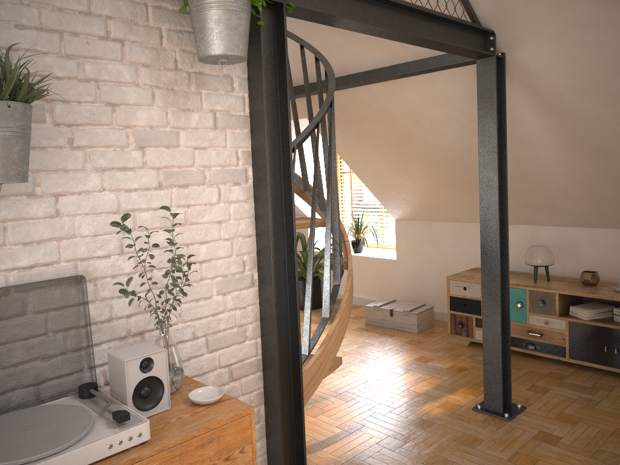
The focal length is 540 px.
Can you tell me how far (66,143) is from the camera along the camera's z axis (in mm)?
1676

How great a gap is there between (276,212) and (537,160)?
111 inches

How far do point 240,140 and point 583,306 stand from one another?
3.51 m

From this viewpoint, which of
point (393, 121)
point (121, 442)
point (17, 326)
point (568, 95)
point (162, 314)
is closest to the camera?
point (121, 442)

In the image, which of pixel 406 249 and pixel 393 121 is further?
pixel 406 249

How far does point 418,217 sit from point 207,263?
414 cm

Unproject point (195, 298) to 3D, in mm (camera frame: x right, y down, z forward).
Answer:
(-429, 333, 2008)

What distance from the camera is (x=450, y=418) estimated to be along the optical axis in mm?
3554

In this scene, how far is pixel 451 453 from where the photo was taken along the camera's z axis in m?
3.12

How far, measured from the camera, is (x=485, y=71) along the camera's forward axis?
3.44 metres

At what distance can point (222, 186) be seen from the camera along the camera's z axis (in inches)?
82.1

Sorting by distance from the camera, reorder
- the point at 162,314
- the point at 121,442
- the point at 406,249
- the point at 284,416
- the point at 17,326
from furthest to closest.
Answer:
the point at 406,249 → the point at 284,416 → the point at 162,314 → the point at 17,326 → the point at 121,442

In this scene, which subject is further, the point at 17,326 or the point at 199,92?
the point at 199,92

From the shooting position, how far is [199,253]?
6.62 feet

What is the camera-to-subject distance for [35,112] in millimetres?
1610

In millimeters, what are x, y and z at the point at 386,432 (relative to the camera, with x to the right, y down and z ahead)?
(486, 1414, 3403)

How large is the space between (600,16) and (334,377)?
3.14 m

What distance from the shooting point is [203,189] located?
202 centimetres

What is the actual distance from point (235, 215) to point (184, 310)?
417mm

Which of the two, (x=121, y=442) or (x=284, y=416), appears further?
(x=284, y=416)

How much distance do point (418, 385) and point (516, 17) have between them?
2694 millimetres

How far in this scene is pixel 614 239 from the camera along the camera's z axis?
4.54 m

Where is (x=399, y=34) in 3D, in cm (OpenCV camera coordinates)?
(46, -90, 275)
